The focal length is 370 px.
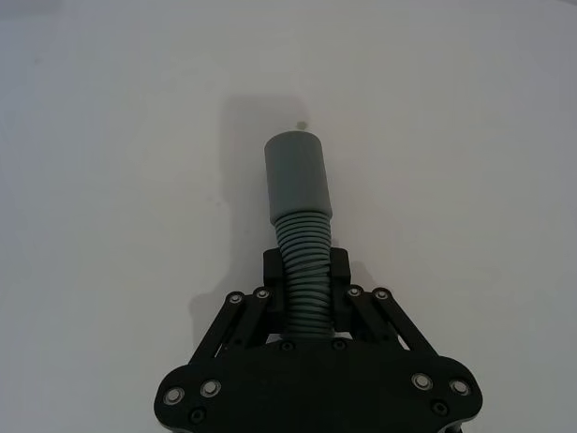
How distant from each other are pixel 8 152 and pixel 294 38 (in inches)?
6.93

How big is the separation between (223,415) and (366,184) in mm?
140

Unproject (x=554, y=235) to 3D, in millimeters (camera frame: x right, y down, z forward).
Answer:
(143, 10, 195)

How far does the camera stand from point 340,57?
0.222 m

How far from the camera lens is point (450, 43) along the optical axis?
22.4 cm

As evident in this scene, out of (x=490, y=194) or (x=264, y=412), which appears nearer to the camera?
(x=264, y=412)

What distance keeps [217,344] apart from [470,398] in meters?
0.083

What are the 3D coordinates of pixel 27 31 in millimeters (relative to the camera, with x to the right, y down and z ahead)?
(-165, -117, 232)

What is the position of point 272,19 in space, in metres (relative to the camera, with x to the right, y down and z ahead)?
(-0.010, -0.124, 0.230)

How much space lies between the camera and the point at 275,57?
0.220 meters

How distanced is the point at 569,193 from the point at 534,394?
109 millimetres

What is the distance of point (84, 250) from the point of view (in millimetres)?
187

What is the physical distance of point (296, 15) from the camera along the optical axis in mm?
231

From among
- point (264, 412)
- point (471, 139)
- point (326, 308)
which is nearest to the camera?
point (264, 412)

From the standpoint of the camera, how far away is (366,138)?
0.210 meters

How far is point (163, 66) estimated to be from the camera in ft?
0.722

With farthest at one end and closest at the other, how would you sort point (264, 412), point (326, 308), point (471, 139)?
point (471, 139)
point (326, 308)
point (264, 412)

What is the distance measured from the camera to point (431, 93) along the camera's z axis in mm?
215

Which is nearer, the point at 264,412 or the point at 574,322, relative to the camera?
the point at 264,412

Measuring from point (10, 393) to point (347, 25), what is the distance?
0.267m

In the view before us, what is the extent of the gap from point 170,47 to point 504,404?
0.265 metres

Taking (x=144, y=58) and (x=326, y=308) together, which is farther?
(x=144, y=58)

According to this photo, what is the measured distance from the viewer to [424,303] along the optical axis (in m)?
0.188
